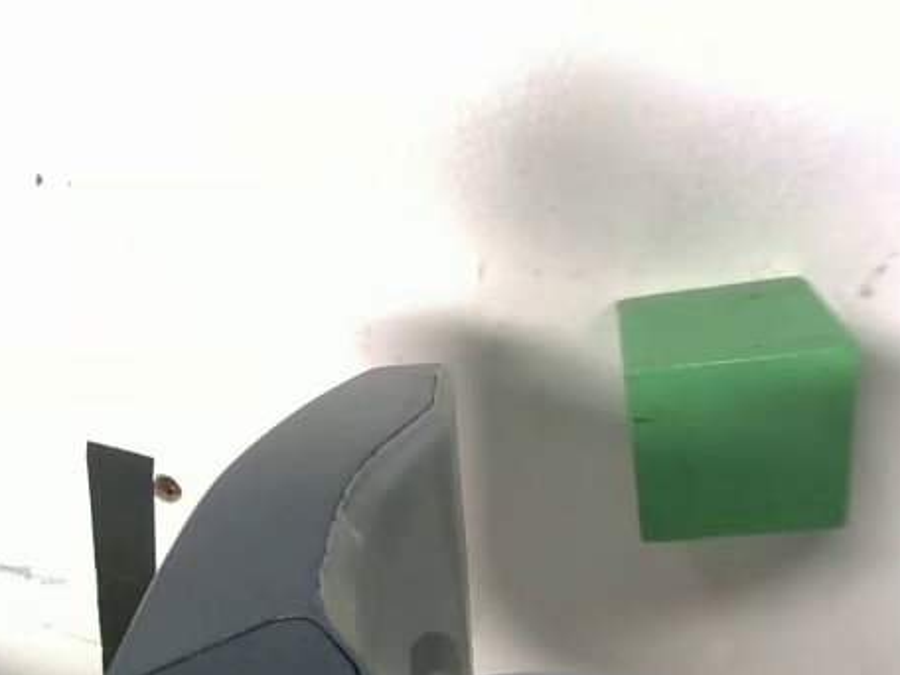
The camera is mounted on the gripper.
Question: Planning a pinch grasp on the green cube: how wide is it? Give it in inches. Answer in a sentence.
Answer: The breadth of the green cube is about 1.6 inches.

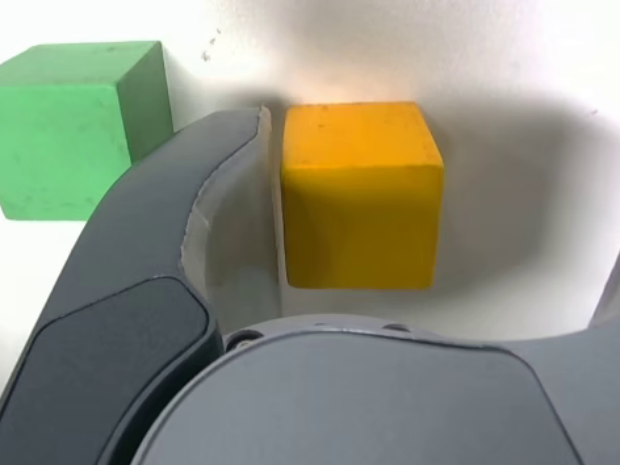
Question: Planning a pinch grasp on the small matte yellow cube: how wide is it? Give it in inches. Answer in a sentence.
Answer: The breadth of the small matte yellow cube is about 1.5 inches.

